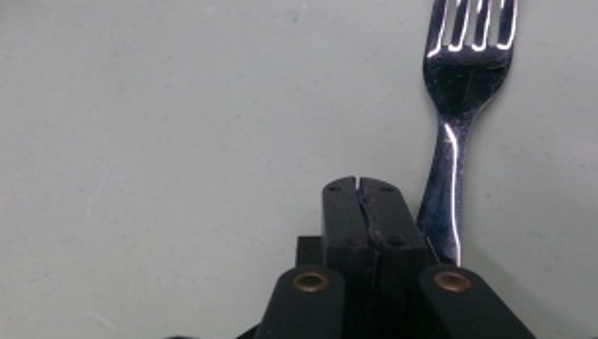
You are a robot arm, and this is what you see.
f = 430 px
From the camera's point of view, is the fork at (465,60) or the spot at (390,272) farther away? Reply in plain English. Comparing the spot at (390,272) with the fork at (465,60), the object at greater depth is the fork at (465,60).
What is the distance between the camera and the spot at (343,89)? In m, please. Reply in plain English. Relative to the camera, the spot at (343,89) sits at a depth of 0.132 m.
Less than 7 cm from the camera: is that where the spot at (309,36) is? no
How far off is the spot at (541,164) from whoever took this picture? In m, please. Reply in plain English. Looking through the camera, the spot at (541,164) is about 0.103 m away.
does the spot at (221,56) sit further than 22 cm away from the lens no
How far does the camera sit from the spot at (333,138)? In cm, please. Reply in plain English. Seen from the camera, the spot at (333,138) lies at a depth of 12.7 cm.
